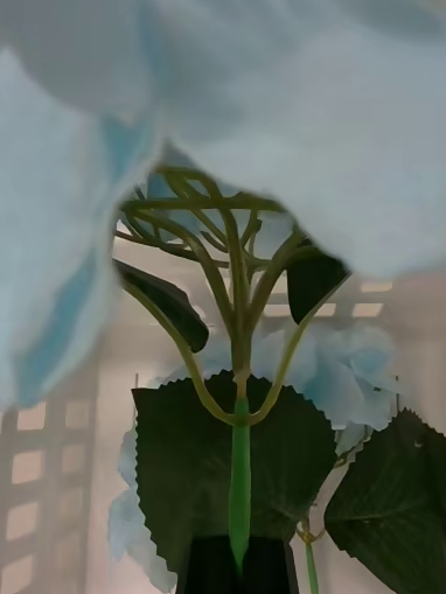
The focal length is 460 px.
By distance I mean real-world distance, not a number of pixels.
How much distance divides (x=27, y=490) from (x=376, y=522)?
0.181 metres

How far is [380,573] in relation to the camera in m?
0.197

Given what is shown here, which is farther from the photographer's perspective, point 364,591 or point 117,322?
point 117,322

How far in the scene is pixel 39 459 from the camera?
0.834 ft

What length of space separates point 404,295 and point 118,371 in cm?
18.2

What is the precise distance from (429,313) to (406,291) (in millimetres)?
25

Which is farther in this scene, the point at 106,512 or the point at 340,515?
the point at 106,512

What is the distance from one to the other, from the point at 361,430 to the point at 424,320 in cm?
8.3

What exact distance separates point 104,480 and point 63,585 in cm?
6.3

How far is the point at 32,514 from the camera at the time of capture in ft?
0.811

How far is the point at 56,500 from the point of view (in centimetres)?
26.6

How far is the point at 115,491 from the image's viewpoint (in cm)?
27.8

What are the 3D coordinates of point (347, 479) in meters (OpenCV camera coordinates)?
(0.061, 0.090, 0.218)

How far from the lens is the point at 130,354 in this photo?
29.8 cm

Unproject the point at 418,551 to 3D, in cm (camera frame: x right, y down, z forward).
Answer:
(9.1, 11.8, 20.1)

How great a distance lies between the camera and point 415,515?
0.681 feet

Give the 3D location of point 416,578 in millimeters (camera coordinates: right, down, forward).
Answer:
(88, 128, 197)

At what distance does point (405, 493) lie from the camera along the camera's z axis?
0.211m

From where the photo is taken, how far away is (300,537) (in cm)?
24.9

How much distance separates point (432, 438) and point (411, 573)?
6.8 cm
